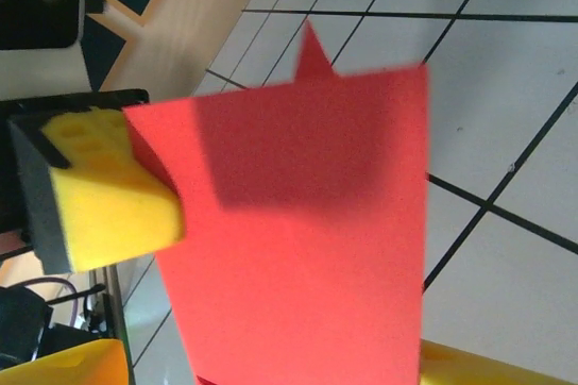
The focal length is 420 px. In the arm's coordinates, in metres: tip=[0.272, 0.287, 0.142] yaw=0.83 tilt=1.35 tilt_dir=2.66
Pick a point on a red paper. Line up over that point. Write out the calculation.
Red paper: at (265, 288)
Going straight down, the gripper lands: below the image
Offset right in the image ≈ 0.005 m
Offset up in the image ≈ 0.017 m
Image right, in the arm's axes = (cos(yaw), sin(yaw)) = (cos(0.83), sin(0.83)) = (0.675, 0.738)
Image up, in the arm's axes = (-sin(yaw), cos(yaw)) = (-0.738, 0.675)
Move = offset right × image right + offset up × image up = 0.005 × (0.675, 0.738) + 0.017 × (-0.738, 0.675) = (-0.009, 0.015) m
Target = tip + move = (0.272, 0.287) + (-0.009, 0.015) = (0.263, 0.302) m
Distance to move = √((-0.009)² + 0.015²) = 0.017 m
Already lined up (within 0.02 m)? 0.017 < 0.02, so yes
